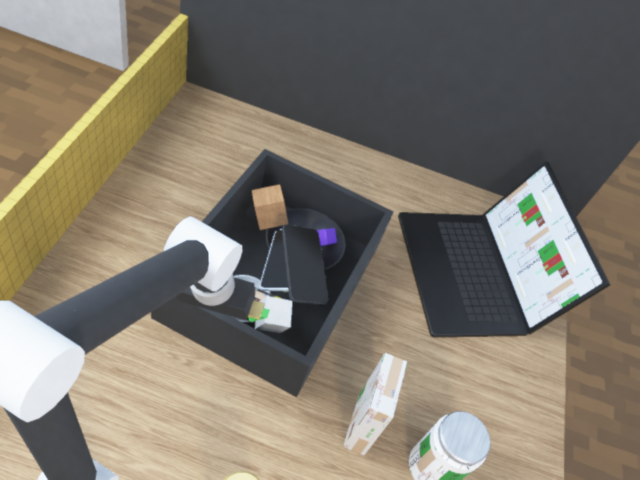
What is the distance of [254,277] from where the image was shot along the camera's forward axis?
114.0cm

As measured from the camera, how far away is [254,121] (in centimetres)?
146.2

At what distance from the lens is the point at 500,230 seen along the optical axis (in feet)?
4.402

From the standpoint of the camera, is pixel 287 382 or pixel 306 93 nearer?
pixel 287 382

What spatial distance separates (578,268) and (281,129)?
75.2 centimetres

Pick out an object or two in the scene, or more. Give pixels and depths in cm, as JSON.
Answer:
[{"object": "jar", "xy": [450, 448], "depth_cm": 87.7}, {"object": "phone", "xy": [304, 265], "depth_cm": 108.3}]

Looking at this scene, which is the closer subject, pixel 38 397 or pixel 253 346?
pixel 38 397

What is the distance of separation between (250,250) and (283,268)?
0.454 ft

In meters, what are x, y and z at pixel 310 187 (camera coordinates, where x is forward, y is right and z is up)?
(1.233, -0.020, 0.110)

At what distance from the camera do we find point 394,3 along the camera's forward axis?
3.943 feet

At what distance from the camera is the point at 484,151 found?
1396mm

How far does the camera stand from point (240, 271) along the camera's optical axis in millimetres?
1172

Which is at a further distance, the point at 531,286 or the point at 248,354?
the point at 531,286

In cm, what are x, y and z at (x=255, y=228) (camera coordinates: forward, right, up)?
(124.8, -13.6, 2.4)

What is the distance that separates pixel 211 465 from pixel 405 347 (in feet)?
1.391

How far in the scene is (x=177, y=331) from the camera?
3.483 ft

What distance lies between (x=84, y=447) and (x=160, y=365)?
0.416m

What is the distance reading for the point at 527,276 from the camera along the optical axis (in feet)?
4.089
